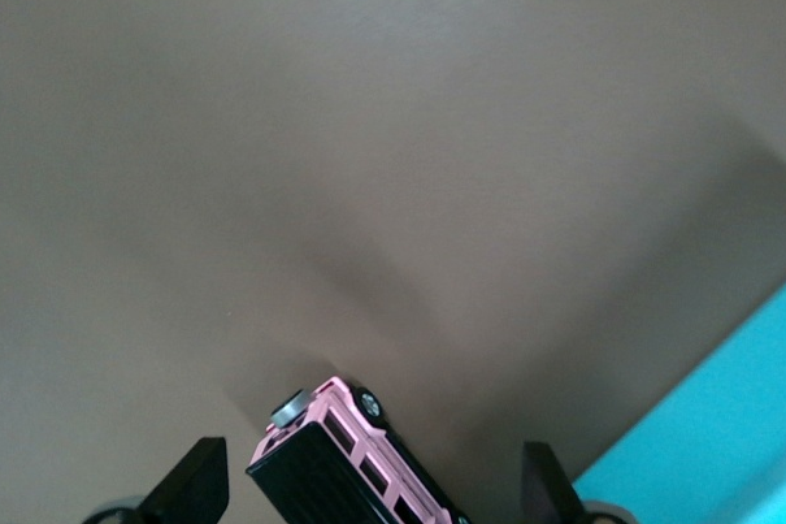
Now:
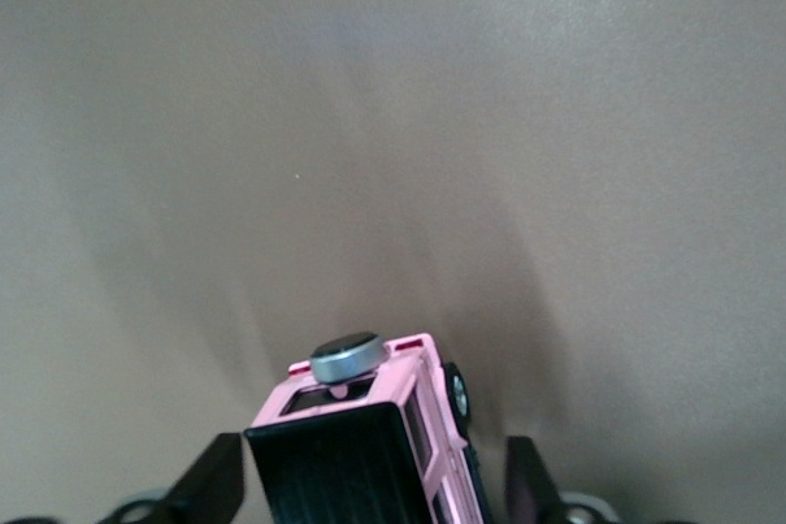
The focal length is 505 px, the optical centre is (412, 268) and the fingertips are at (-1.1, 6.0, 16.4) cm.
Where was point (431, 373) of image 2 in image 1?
[343, 398]
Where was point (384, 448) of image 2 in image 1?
[319, 447]
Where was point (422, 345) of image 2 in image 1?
[334, 384]
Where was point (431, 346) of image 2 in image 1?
[340, 383]
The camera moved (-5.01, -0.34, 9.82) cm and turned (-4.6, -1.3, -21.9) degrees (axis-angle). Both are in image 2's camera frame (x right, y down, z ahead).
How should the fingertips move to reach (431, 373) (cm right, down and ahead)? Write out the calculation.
Match in image 1: (343, 398)
Lens distortion: small
Without the rotation = (343, 398) rotated by (4.6, 1.3, 21.9) degrees = (320, 324)
Parallax in x = 320 - 431 = -111 px
Pixels from centre = 320 - 412 = -92 px
Depth = (focal length * move right - pixels from centre * move ahead) / parallax = (505 * (-5.01) - (-92) * 9.82) / (-111) = (-2530.05 - (-903.44)) / (-111) = -1626.61 / (-111) = 14.7 cm
Right of the camera = (x - centre x) * depth / focal length = (431 - 412) * 14.7 / 505 = 0.6 cm
Down from the camera = (y - centre y) * depth / focal length = (373 - 268) * 14.7 / 505 = 3.1 cm
Offset = (right, down, depth) - fingertips = (0.6, 3.1, 14.7) - (-1.1, 6.0, 16.4) = (1.7, -2.9, -1.7) cm
Is that point where the fingertips would close? no
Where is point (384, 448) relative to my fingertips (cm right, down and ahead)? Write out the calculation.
Match in image 1: (319, 447)
Lens distortion: small
Without the rotation = (319, 447) rotated by (4.6, 1.3, 21.9) degrees = (282, 359)
Parallax in x = 282 - 384 = -102 px
Pixels from centre = 282 - 412 = -130 px
Depth = (focal length * move right - pixels from centre * move ahead) / parallax = (505 * (-5.01) - (-130) * 9.82) / (-102) = (-2530.05 - (-1276.6)) / (-102) = -1253.45 / (-102) = 12.3 cm
Right of the camera = (x - centre x) * depth / focal length = (384 - 412) * 12.3 / 505 = -0.7 cm
Down from the camera = (y - centre y) * depth / focal length = (448 - 268) * 12.3 / 505 = 4.4 cm
Offset = (right, down, depth) - fingertips = (-0.7, 4.4, 12.3) - (-1.1, 6.0, 16.4) = (0.4, -1.6, -4.1) cm
Is that point where the fingertips would close? no
